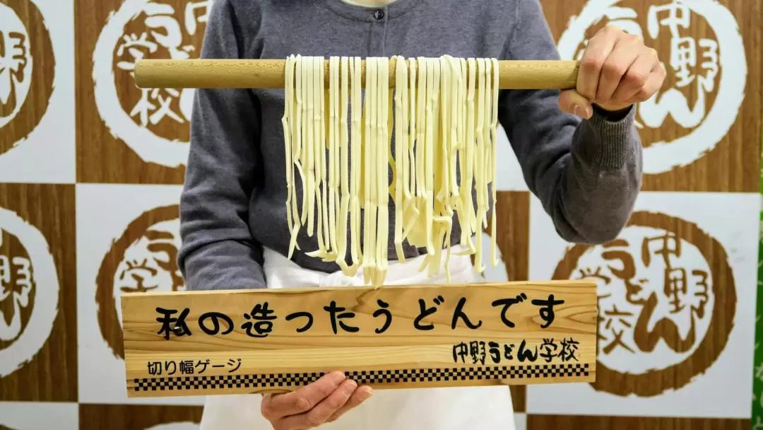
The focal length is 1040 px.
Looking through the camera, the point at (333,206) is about 1.10 m away.
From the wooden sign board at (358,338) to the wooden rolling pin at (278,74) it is 0.29 m.
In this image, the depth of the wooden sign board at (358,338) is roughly 1.10 m.
